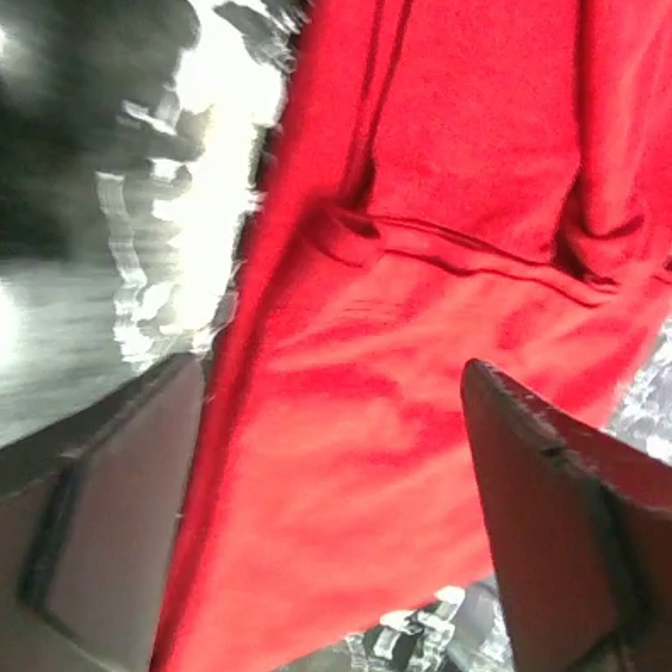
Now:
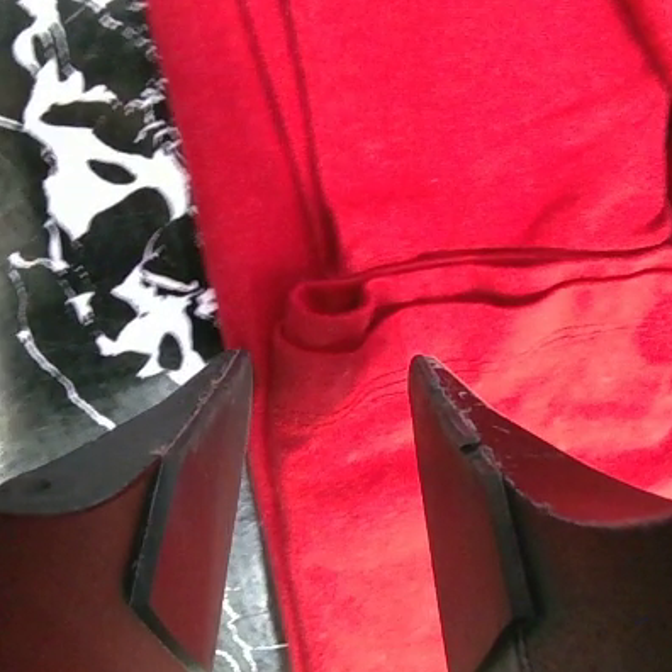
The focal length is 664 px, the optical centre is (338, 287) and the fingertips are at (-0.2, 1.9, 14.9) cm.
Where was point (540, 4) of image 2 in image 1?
[538, 73]
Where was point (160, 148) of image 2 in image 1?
[279, 69]
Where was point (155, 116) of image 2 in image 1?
[287, 44]
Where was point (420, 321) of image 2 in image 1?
[392, 267]
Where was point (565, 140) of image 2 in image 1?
[517, 169]
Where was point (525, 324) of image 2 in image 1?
[450, 292]
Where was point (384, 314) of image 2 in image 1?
[379, 253]
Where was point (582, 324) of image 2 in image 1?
[478, 305]
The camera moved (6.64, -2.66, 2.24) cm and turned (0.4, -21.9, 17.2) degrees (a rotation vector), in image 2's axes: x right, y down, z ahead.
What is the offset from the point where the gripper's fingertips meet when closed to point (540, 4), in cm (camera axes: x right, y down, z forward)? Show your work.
In image 1: (538, 73)
Lens distortion: small
Without the rotation = (538, 73) rotated by (-0.4, 21.9, -17.2) degrees = (767, -65)
Disparity in x = 767 - 540 = 227 px
Pixels from centre = 767 - 338 = 429 px
Depth = (focal length * move right - pixels from centre * move ahead) / disparity = (664 * 6.64 - 429 * 2.24) / 227 = (4408.96 - 960.96) / 227 = 3448 / 227 = 15.2 cm
Right of the camera = (x - centre x) * depth / focal length = (540 - 338) * 15.2 / 664 = 4.6 cm
Down from the camera = (y - centre y) * depth / focal length = (4 - 287) * 15.2 / 664 = -6.5 cm
Offset = (right, down, depth) - fingertips = (4.6, -6.5, 15.2) - (-0.2, 1.9, 14.9) = (4.8, -8.4, 0.3) cm
Between the fingers? no
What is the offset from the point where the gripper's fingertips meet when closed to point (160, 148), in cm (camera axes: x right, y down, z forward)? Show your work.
In image 1: (279, 69)
Lens distortion: small
Without the rotation = (279, 69) rotated by (-0.4, 21.9, -17.2) degrees = (470, 59)
Disparity in x = 470 - 160 = 310 px
Pixels from centre = 470 - 338 = 132 px
Depth = (focal length * move right - pixels from centre * move ahead) / disparity = (664 * 6.64 - 132 * 2.24) / 310 = (4408.96 - 295.68) / 310 = 4113.28 / 310 = 13.3 cm
Right of the camera = (x - centre x) * depth / focal length = (160 - 338) * 13.3 / 664 = -3.6 cm
Down from the camera = (y - centre y) * depth / focal length = (148 - 287) * 13.3 / 664 = -2.8 cm
Offset = (right, down, depth) - fingertips = (-3.6, -2.8, 13.3) - (-0.2, 1.9, 14.9) = (-3.4, -4.7, -1.6) cm
Between the fingers? no
